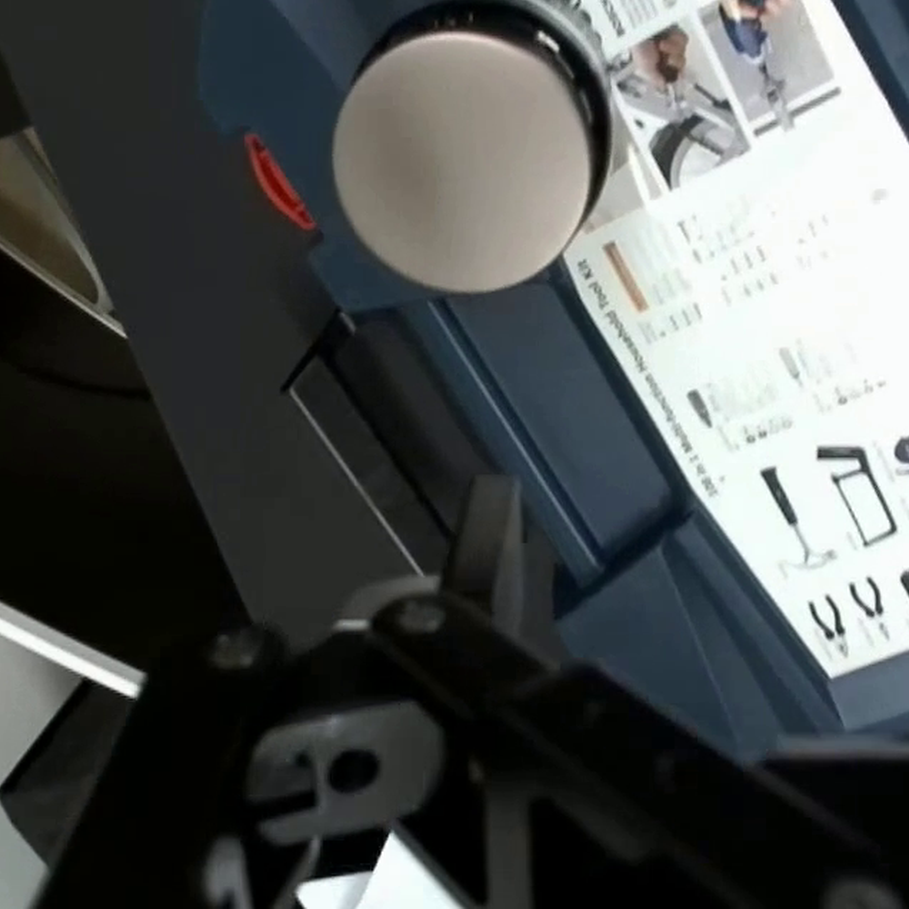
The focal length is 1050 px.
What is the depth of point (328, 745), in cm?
11.0
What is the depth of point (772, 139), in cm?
32.8
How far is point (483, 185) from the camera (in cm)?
22.1
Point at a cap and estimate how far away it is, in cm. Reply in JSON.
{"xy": [462, 165], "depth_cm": 21.9}
